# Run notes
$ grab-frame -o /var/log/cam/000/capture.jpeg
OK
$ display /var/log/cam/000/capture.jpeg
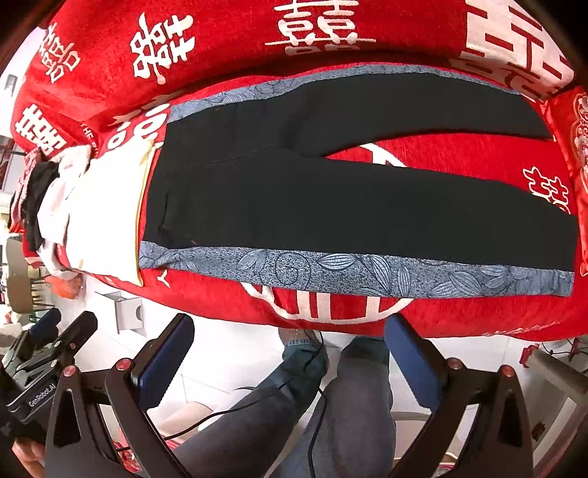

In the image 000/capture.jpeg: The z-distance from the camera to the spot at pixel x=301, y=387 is 19.1 inches.
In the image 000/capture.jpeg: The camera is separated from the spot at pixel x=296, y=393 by 17.8 inches.
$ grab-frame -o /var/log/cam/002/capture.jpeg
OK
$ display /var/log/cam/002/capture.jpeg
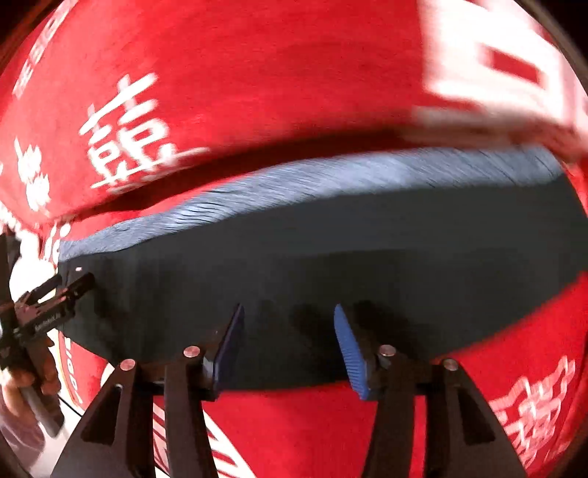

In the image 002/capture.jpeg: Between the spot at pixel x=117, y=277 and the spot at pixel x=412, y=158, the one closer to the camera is the spot at pixel x=412, y=158.
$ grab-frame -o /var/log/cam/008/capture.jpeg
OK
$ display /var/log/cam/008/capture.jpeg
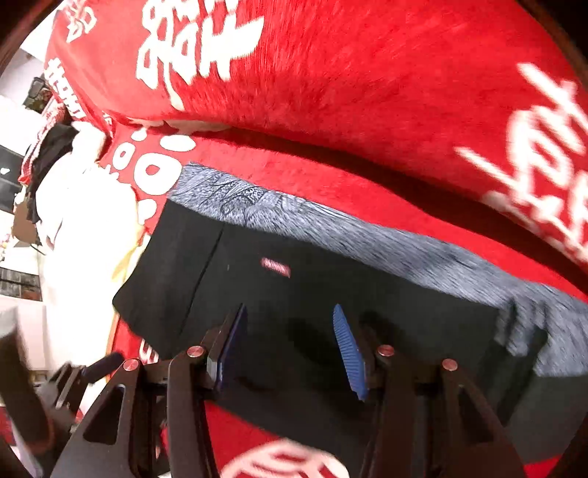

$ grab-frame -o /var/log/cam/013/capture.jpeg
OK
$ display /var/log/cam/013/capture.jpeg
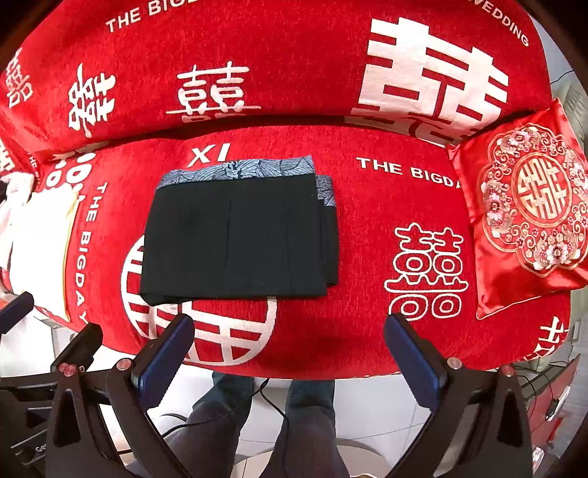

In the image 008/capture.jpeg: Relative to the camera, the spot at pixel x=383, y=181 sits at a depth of 7.2 inches.
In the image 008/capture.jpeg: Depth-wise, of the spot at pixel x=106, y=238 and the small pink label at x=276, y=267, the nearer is the small pink label at x=276, y=267.
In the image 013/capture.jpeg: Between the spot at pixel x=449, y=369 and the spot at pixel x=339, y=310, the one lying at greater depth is the spot at pixel x=339, y=310.
